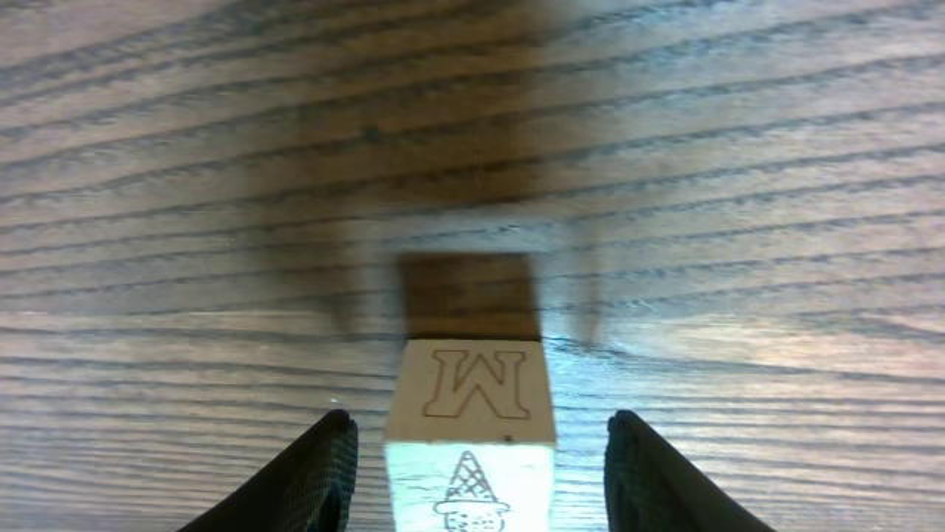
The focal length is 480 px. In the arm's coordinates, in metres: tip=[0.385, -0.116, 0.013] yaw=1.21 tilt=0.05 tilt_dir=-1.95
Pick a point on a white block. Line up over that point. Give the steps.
White block: pixel (470, 423)
Spot straight below the gripper: (469, 437)
Error right in the image ≈ 0.001 m
Error up in the image ≈ 0.010 m
Image right, in the arm's axes = (cos(yaw), sin(yaw)) = (cos(1.21), sin(1.21)) = (0.353, 0.936)
Image up, in the arm's axes = (-sin(yaw), cos(yaw)) = (-0.936, 0.353)
Move = error right · image right + error up · image up = 0.001 · (0.353, 0.936) + 0.010 · (-0.936, 0.353) = (-0.009, 0.004) m
New position = tip + move = (0.385, -0.116) + (-0.009, 0.004) = (0.376, -0.112) m
Distance to move = √((-0.009)² + 0.004²) = 0.010 m
Lined up before the move (within 0.02 m)? 0.010 < 0.02, so yes
